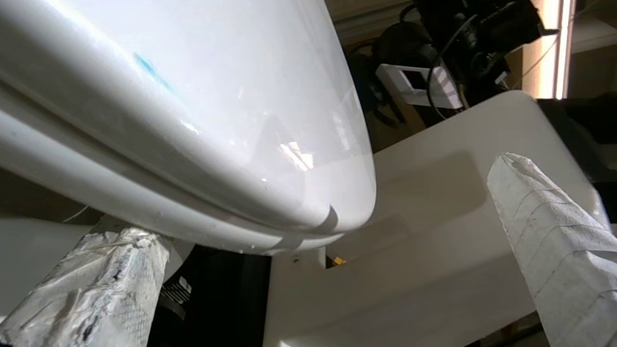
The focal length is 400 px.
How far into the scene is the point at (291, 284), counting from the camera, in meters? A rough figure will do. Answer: 0.34
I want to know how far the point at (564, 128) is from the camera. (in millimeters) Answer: 278
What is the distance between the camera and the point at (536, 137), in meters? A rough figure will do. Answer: 0.28
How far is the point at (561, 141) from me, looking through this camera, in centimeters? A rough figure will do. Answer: 27
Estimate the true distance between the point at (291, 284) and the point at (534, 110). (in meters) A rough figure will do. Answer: 0.24
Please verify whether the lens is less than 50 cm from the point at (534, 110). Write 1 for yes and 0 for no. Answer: 1
